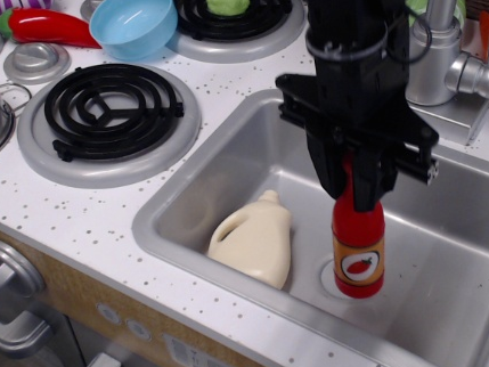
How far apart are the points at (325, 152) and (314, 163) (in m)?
0.01
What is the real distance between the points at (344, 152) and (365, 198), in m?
0.03
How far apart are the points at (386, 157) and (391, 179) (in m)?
0.04
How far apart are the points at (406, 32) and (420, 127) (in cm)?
4.9
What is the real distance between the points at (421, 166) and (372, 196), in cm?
4.0
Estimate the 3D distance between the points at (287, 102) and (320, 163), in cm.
4.0
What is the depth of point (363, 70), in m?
0.33
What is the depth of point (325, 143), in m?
0.38
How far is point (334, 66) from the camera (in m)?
0.34
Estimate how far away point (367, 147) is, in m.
0.36
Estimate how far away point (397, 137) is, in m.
0.35
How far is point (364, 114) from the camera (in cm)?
35.1
